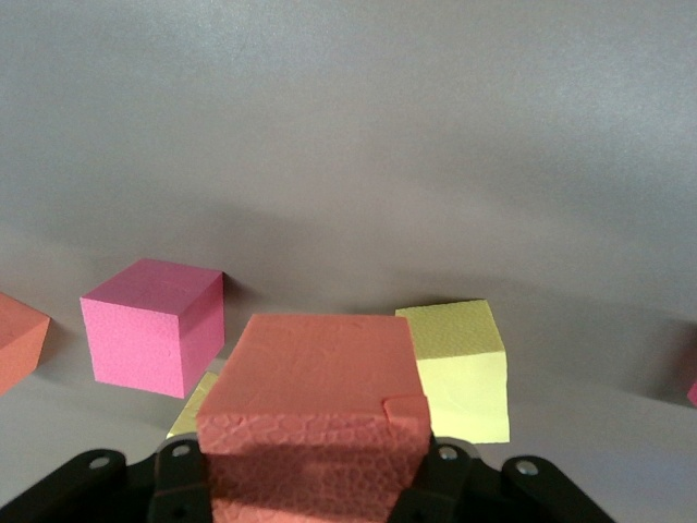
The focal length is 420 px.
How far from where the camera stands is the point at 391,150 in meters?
0.242

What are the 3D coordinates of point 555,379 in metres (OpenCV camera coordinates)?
(0.141, 0.079, 0.291)

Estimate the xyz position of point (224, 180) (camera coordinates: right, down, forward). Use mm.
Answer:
(-79, -53, 260)

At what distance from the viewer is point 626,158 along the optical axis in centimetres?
22.9

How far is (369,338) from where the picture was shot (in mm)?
144

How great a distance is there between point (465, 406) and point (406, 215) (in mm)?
116

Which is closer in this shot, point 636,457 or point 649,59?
point 649,59

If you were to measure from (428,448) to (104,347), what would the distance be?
0.217m

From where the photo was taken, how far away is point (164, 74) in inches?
9.40

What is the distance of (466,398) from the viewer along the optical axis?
0.234 metres

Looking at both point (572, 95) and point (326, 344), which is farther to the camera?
point (572, 95)

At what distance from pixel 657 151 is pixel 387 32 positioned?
0.521ft

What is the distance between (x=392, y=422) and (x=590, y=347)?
0.229 meters

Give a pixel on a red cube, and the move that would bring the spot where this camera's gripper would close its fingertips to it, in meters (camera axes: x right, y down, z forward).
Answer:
(317, 371), offset (0.000, -0.032, -0.041)

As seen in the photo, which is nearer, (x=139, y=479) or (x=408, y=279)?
(x=139, y=479)

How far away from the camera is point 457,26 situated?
21.3 cm

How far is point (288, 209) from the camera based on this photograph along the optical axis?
0.864 feet

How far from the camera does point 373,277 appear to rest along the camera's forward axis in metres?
0.275
